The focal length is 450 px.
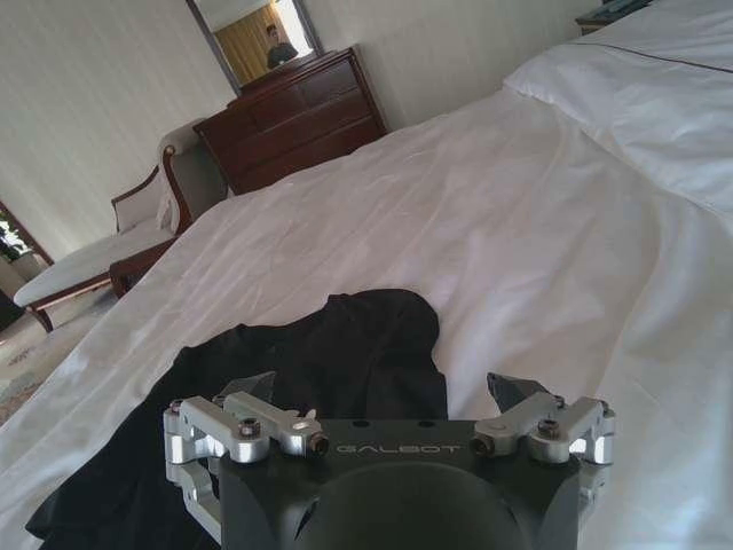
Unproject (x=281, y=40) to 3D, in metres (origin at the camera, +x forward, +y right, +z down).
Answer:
(3.023, -0.543, -1.615)

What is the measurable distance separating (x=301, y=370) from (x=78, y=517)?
0.275 m

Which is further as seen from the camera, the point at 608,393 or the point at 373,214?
the point at 373,214

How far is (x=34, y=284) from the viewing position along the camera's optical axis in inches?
132.08

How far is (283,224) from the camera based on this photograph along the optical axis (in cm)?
107.8

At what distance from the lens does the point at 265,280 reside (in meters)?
0.841

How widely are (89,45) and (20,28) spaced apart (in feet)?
1.526

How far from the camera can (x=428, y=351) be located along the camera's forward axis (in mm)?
483

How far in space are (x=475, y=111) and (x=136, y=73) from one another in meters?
2.905

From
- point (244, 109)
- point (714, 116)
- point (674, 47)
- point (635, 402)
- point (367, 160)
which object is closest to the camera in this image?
point (635, 402)

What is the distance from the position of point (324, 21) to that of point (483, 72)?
3.715 feet

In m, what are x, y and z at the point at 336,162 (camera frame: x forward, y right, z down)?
(1.481, -0.083, -0.384)

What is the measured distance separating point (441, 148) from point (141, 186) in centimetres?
315.7

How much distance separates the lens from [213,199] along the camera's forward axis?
3240mm

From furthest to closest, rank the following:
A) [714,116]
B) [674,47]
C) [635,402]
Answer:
1. [674,47]
2. [714,116]
3. [635,402]

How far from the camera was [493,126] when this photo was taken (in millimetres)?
1028

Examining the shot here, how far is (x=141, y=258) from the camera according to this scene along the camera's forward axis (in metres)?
1.747

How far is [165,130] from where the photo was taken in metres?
3.376

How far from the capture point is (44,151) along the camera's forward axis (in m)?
3.515

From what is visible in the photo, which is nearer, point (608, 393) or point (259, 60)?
point (608, 393)

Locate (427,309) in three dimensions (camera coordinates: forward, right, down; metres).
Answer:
(0.547, 0.081, 0.038)

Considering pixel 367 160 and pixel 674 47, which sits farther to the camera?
pixel 367 160

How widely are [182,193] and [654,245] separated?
287.3 cm
